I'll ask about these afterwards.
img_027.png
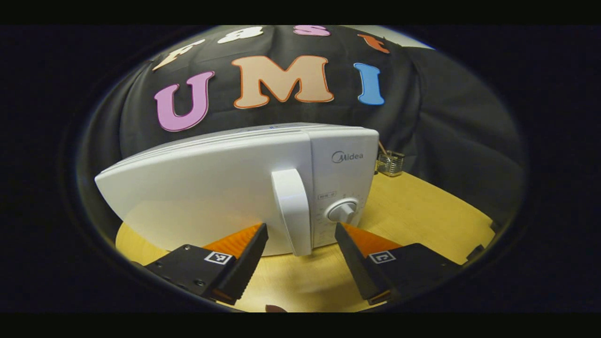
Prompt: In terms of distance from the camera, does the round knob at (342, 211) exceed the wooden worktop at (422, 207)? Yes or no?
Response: no

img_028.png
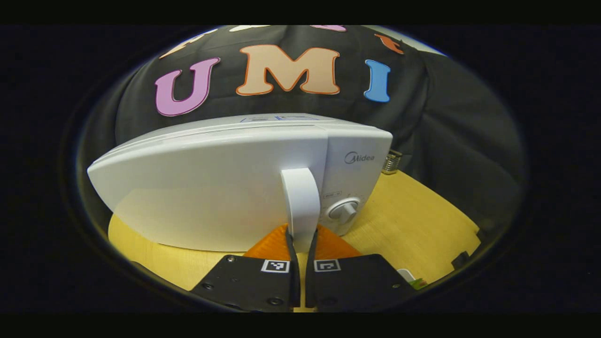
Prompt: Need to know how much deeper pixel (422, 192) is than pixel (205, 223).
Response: 25.3 centimetres

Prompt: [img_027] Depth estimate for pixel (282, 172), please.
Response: 12.3 centimetres

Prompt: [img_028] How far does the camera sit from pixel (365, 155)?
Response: 13.4 centimetres

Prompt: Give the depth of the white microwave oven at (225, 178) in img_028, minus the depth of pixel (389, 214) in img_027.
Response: -18.3 centimetres

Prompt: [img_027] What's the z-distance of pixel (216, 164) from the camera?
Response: 10.8 centimetres

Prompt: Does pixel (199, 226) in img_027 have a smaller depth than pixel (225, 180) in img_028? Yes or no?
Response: no

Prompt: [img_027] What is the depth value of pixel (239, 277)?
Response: 6.3 centimetres

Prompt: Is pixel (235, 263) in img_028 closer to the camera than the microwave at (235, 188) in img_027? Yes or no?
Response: yes

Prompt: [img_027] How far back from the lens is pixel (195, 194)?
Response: 11.5 centimetres

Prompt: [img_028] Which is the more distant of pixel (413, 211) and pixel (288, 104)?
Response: pixel (288, 104)

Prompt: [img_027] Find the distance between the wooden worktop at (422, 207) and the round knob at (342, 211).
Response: 31.0 centimetres

